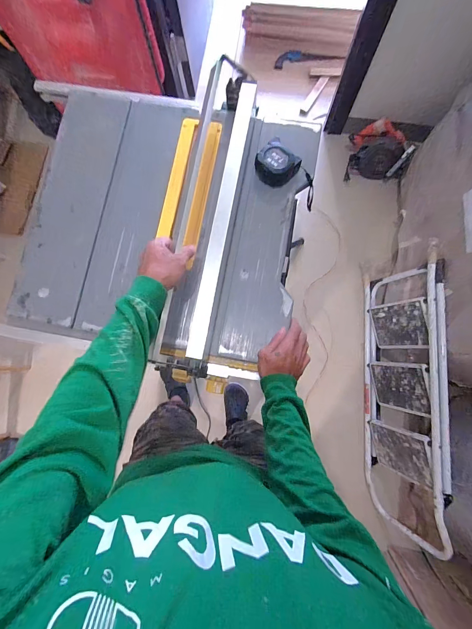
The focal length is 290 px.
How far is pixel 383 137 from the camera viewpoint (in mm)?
1382

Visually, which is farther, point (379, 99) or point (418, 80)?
point (379, 99)

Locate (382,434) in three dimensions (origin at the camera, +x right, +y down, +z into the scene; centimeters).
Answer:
(64.6, 52.7, 129.6)

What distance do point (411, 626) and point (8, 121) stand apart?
94.03 inches

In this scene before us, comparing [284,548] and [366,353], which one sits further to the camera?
[366,353]

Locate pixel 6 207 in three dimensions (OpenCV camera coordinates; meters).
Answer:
(-1.318, -0.617, 1.694)

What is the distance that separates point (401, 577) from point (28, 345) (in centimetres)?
199.9

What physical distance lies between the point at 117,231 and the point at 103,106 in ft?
1.024

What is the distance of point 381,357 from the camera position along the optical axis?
1.415 meters

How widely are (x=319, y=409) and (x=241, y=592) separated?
144.3 cm

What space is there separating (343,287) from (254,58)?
1406 mm

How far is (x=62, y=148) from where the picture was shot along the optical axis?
68.1cm

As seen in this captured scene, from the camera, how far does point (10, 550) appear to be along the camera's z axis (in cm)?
21.0

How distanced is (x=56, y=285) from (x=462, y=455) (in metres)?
1.510

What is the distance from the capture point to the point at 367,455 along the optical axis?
4.532 ft

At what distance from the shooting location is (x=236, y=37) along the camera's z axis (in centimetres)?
163.4

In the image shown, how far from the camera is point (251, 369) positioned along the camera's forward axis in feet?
2.016

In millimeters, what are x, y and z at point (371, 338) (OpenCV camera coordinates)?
(661, 119, 1435)

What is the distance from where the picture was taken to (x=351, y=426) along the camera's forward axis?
1.453 metres

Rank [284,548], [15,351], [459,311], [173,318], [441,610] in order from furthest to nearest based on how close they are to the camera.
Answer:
[15,351], [441,610], [459,311], [173,318], [284,548]

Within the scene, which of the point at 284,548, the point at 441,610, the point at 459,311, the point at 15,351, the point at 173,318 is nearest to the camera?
the point at 284,548

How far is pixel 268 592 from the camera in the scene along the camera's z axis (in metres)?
0.228

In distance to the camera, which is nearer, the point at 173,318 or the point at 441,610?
the point at 173,318
